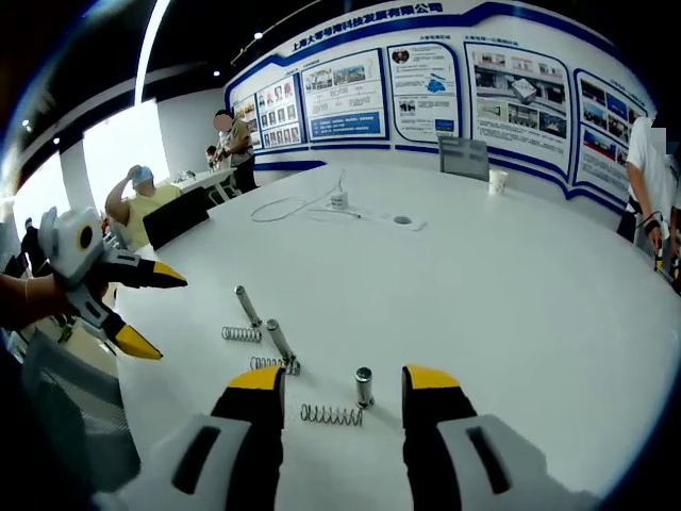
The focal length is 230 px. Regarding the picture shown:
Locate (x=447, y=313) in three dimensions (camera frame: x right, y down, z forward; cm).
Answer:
(12.4, 6.1, 24.6)

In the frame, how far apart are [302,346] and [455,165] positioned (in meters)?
1.77

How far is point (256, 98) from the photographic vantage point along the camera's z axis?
2.78 metres

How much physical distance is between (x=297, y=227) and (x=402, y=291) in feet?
0.97

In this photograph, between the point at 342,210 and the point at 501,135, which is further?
the point at 501,135

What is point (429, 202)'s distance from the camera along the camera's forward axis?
561 mm

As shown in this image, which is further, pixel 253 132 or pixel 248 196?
pixel 253 132

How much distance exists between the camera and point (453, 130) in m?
1.59

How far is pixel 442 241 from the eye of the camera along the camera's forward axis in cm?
38.7

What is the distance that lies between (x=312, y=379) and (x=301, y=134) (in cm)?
322.7

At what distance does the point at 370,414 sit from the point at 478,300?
19.9cm

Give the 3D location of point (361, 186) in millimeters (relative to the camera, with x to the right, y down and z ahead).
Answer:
(56, -257, 721)

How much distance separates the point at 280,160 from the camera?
10.843 ft

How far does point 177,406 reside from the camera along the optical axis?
154mm

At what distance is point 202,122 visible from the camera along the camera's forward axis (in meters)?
3.19

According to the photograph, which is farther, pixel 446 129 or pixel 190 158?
pixel 190 158

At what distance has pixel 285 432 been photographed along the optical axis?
0.485 feet
